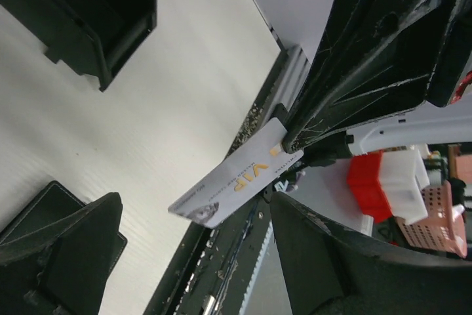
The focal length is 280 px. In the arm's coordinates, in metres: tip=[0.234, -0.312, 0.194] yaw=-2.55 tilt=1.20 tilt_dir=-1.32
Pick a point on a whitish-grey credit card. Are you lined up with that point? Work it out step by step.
Whitish-grey credit card: at (256, 163)
Going straight down, the gripper lands at: (77, 204)
Offset right in the image ≈ 0.042 m
Offset up in the image ≈ 0.020 m
Image right, in the arm's axes = (cos(yaw), sin(yaw)) = (cos(-2.55), sin(-2.55)) = (-0.830, -0.558)
Image up, in the arm's axes = (-sin(yaw), cos(yaw)) = (0.558, -0.830)
Move = offset right × image right + offset up × image up = 0.042 × (-0.830, -0.558) + 0.020 × (0.558, -0.830) = (-0.024, -0.040) m
Target = tip + move = (0.234, -0.312) + (-0.024, -0.040) = (0.210, -0.352) m
Length of the move = √((-0.024)² + (-0.040)²) = 0.047 m
Lined up (within 0.02 m)? 0.047 ≥ 0.02, so no
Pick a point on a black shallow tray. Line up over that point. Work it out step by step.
Black shallow tray: at (92, 32)
Going straight down, the gripper lands at: (77, 204)
Offset right in the image ≈ -0.024 m (measured parallel to the ground, though from here the point appears right of the landing spot)
Offset up in the image ≈ 0.139 m
Image right, in the arm's axes = (cos(yaw), sin(yaw)) = (cos(-2.55), sin(-2.55)) = (-0.830, -0.558)
Image up, in the arm's axes = (-sin(yaw), cos(yaw)) = (0.558, -0.830)
Move = offset right × image right + offset up × image up = -0.024 × (-0.830, -0.558) + 0.139 × (0.558, -0.830) = (0.097, -0.102) m
Target = tip + move = (0.234, -0.312) + (0.097, -0.102) = (0.331, -0.414) m
Length of the move = √(0.097² + (-0.102)²) = 0.141 m
Already lined up (within 0.02 m)? 0.141 ≥ 0.02, so no
